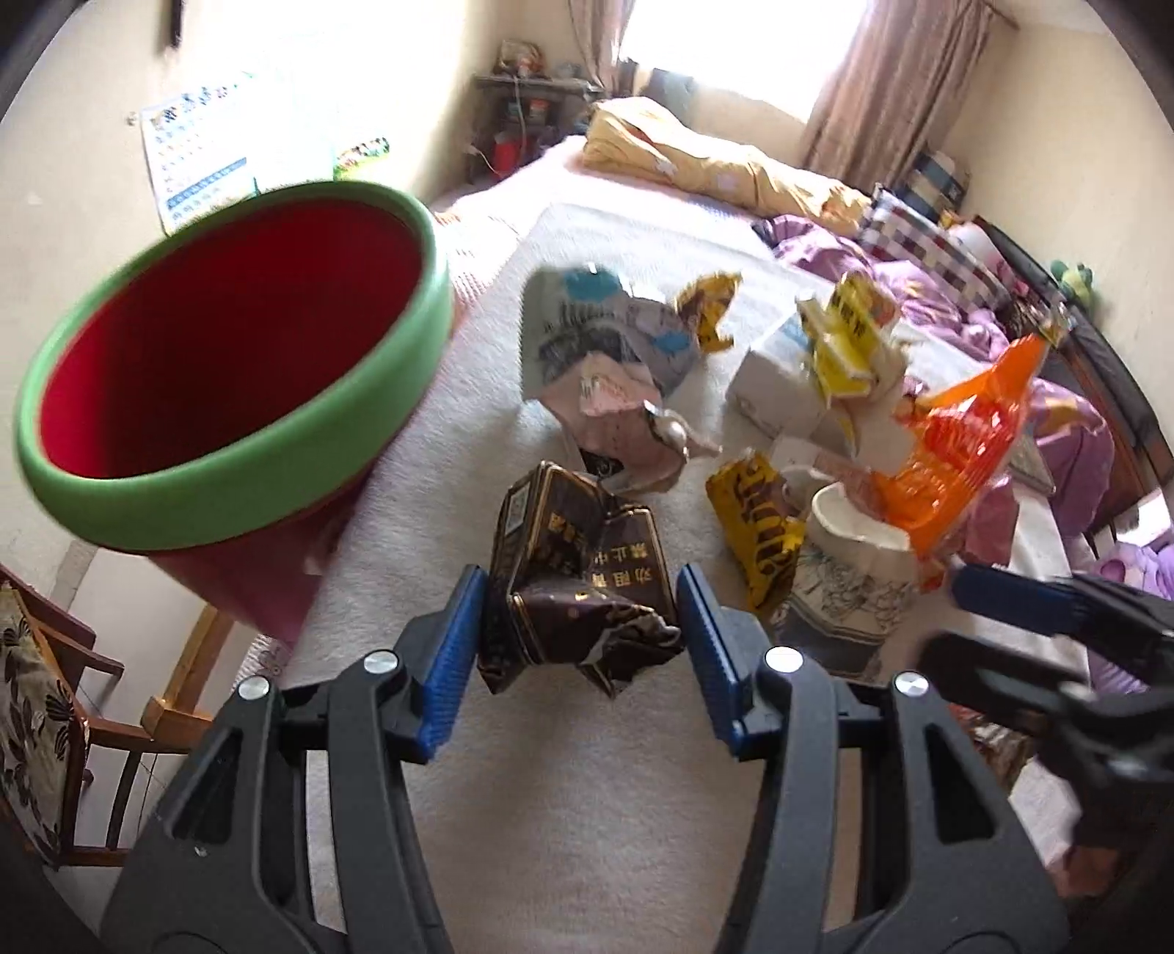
Measured from the camera, the dark wrapper at 580,591 is 10.4 cm away.
Side to side, the width of the dark wrapper at 580,591 is about 4.5 cm.
